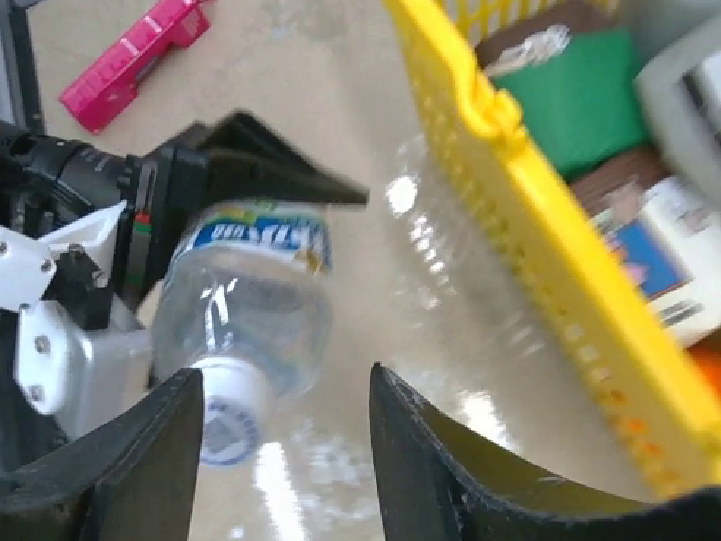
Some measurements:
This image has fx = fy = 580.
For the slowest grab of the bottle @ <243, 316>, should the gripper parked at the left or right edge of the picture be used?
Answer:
Right
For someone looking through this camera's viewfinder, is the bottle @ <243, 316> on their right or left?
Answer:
Left
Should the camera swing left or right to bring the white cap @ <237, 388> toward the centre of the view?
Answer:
Left
